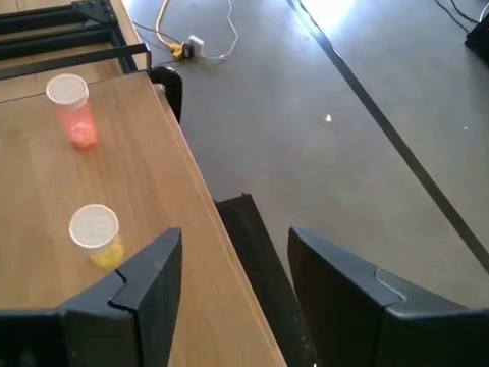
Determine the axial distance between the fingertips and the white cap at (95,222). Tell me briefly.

The white cap at (95,222): 6.9 cm.

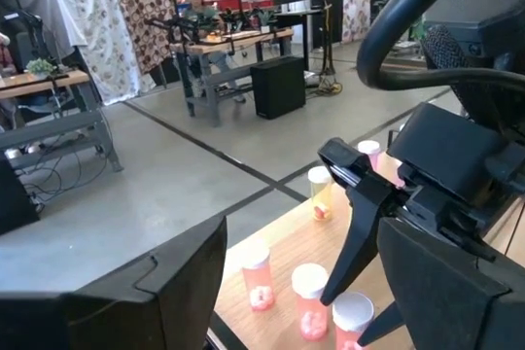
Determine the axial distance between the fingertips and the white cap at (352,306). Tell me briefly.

The white cap at (352,306): 6.8 cm.

